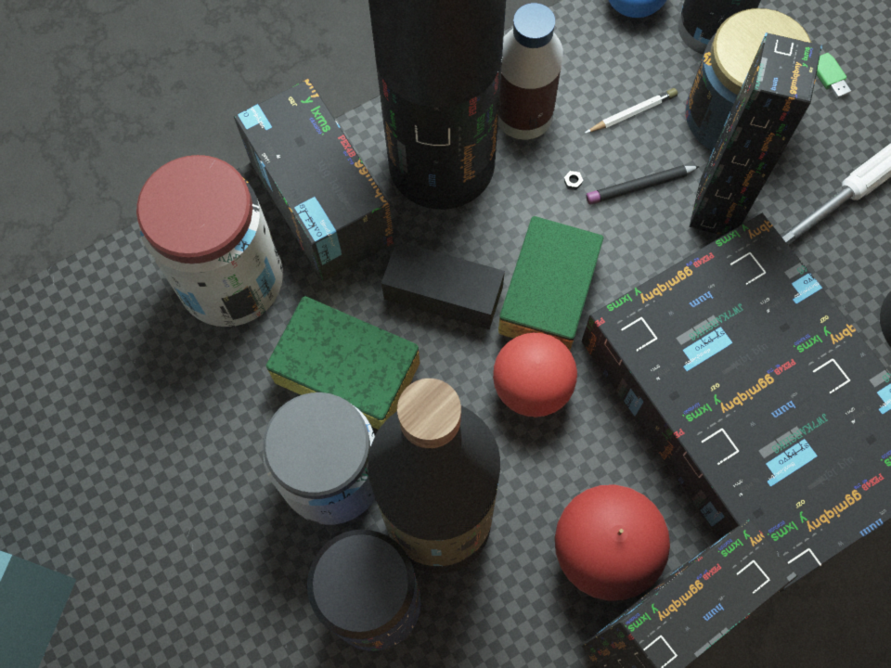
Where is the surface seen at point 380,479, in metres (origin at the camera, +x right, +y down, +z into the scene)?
(-0.036, 0.081, 0.602)

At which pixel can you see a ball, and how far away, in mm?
(535, 375), 767 mm

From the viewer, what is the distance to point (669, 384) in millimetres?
765

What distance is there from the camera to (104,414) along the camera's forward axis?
32.42 inches

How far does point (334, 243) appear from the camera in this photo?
0.810 m

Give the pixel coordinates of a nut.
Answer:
(576, 177)

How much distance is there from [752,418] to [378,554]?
0.282 metres

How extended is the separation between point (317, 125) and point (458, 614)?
1.239 feet

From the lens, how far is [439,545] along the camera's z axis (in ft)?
2.160

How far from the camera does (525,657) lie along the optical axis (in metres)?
0.760

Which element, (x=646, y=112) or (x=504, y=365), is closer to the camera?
(x=504, y=365)

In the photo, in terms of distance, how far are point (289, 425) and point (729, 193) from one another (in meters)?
0.366

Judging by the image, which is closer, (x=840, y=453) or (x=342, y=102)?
(x=840, y=453)

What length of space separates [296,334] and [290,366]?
2.5 centimetres

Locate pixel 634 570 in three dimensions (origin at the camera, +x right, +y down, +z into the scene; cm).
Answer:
(12.5, 15.6, 71.5)

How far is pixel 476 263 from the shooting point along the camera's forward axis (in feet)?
2.711

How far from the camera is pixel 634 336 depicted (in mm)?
777

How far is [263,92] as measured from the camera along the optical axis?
5.510 ft

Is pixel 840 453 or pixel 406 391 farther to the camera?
pixel 840 453
